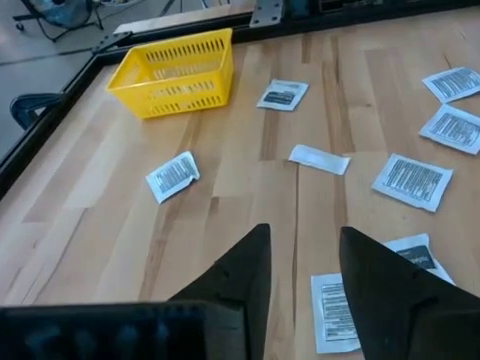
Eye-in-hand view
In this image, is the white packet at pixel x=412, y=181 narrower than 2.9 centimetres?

nope

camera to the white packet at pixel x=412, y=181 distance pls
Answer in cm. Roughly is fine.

29 centimetres

